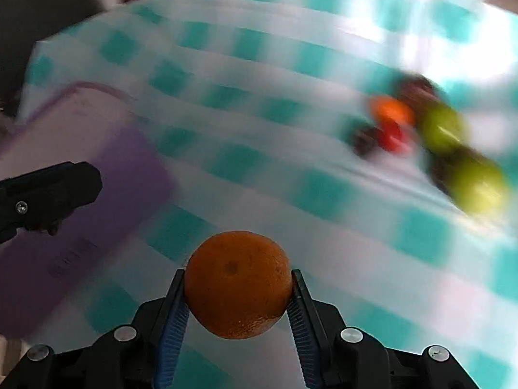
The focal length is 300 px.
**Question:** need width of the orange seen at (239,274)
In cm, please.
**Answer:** 4.0cm

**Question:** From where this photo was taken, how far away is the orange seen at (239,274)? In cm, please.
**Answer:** 10.3cm

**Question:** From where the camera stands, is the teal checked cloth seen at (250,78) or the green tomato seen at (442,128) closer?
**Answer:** the green tomato

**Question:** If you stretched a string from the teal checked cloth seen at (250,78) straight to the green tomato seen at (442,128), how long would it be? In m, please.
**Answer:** 0.302m

